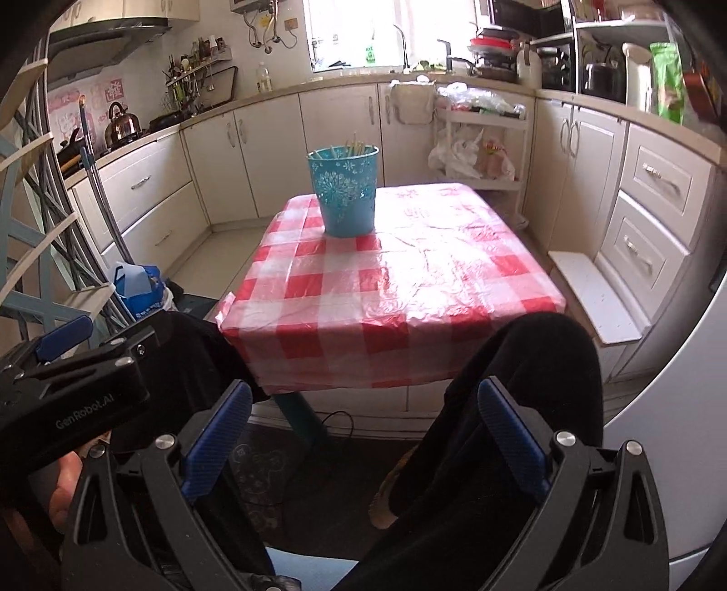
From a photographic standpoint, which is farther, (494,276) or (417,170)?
(417,170)

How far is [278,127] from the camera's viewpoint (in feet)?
3.710

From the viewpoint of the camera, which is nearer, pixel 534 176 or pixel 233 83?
pixel 534 176

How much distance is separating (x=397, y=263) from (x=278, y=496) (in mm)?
598

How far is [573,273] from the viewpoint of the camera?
643mm

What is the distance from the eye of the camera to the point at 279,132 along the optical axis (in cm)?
115.0

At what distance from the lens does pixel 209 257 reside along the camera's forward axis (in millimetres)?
1386

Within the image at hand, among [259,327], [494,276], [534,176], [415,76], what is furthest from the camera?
[534,176]

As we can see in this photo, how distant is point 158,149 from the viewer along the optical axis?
0.986m

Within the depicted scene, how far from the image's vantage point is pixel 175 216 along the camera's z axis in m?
1.233

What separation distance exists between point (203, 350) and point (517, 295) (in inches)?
17.62

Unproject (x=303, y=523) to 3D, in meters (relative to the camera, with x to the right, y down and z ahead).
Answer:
(-0.143, 0.504, 0.485)

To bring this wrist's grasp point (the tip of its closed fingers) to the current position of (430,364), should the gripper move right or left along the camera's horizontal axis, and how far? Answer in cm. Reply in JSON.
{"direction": "right", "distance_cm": 8.7}

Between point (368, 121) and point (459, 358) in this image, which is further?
point (368, 121)

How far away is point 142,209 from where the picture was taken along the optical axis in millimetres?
982

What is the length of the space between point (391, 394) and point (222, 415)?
2.273 feet

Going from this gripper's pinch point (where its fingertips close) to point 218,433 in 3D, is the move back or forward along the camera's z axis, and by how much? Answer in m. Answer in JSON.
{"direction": "back", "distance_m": 0.051}

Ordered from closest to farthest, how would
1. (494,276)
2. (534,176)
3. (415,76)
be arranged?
(494,276)
(415,76)
(534,176)

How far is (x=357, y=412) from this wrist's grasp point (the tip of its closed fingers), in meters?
0.622

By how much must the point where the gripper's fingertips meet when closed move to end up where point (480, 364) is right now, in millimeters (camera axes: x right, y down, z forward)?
(116, 25, 136)

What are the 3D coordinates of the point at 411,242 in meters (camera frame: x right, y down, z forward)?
(0.083, -0.111, 0.494)

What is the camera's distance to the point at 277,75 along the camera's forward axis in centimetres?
129.1

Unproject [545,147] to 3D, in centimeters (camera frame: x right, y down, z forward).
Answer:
(78.6, -68.6, 89.1)

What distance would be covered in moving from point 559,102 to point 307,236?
1114 mm

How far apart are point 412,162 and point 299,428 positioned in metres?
1.206

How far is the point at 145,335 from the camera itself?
101 millimetres

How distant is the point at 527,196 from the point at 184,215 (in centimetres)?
184.7
